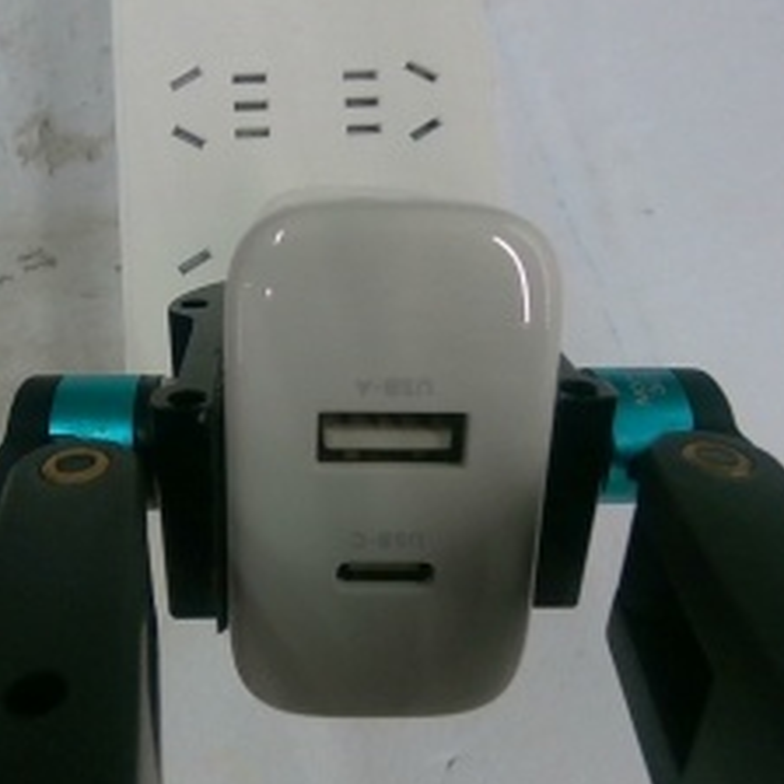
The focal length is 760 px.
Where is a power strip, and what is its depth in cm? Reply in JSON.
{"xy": [302, 71], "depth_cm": 17.2}
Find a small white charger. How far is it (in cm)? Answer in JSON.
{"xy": [390, 323], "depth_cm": 8.1}
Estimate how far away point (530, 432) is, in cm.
8.3
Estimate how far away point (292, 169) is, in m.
0.17
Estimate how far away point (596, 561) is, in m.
0.20
